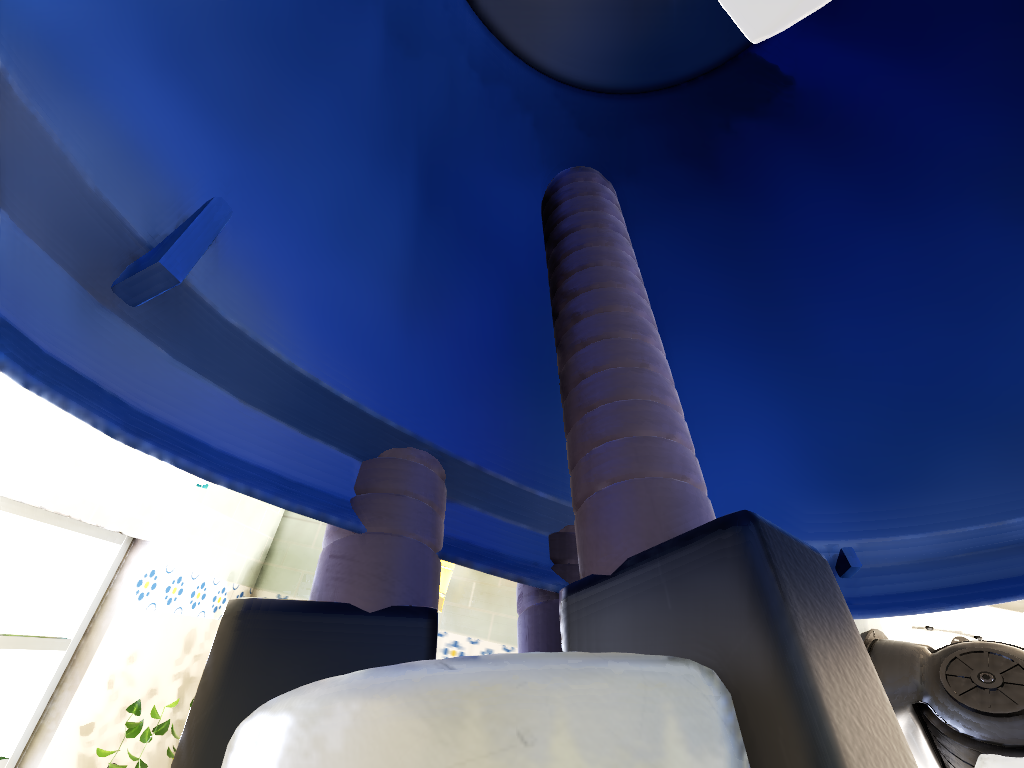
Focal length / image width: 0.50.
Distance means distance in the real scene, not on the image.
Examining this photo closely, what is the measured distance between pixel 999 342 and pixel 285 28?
0.599 feet

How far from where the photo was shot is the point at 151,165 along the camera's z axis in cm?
5.6

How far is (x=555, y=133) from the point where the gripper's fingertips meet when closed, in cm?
11.0

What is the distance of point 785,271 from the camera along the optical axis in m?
0.178

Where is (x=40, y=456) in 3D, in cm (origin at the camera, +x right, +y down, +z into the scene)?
(-107.0, 16.4, 120.8)

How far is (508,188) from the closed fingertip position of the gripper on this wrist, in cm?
3.3

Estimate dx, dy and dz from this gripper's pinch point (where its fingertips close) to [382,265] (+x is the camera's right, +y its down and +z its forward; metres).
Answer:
(-0.023, 0.015, -0.047)

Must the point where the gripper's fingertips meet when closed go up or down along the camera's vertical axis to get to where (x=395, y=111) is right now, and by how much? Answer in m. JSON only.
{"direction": "up", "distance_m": 0.027}

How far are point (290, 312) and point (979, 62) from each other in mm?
245

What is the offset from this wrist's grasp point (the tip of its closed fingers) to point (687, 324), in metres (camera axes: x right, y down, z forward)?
(0.051, 0.017, 0.021)

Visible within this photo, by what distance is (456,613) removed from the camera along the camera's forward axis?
207.7 centimetres

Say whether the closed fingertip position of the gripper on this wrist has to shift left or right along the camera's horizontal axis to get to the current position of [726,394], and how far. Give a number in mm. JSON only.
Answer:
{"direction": "right", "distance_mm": 56}

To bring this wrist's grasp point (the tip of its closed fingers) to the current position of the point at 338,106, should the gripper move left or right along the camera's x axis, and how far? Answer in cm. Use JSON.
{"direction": "left", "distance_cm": 3.2}

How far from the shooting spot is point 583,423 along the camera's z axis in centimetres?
7.0

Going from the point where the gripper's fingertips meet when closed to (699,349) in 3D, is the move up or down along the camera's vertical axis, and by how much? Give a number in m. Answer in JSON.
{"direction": "down", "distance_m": 0.025}

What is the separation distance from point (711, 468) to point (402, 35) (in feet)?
0.455

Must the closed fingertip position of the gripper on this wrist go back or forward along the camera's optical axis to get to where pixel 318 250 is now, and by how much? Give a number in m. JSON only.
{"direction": "back", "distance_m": 0.061}

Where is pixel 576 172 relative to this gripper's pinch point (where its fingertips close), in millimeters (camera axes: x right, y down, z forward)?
(13, -10, -24)

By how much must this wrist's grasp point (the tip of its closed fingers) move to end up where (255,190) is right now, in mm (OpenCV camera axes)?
(-34, 10, -69)

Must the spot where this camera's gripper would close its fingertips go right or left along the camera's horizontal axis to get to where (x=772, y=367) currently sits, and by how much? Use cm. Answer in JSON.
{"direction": "right", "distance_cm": 7.2}
